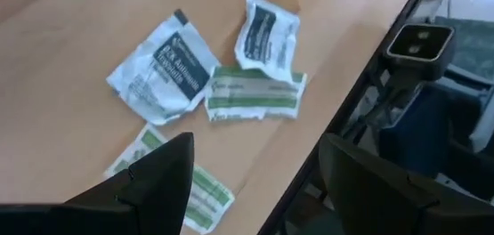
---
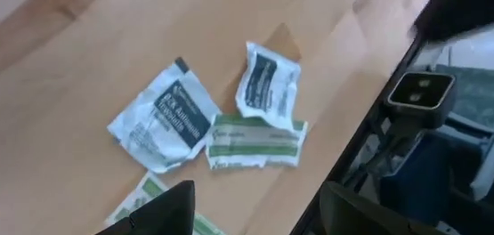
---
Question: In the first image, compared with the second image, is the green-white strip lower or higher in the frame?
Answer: higher

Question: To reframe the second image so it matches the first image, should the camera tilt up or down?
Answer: down

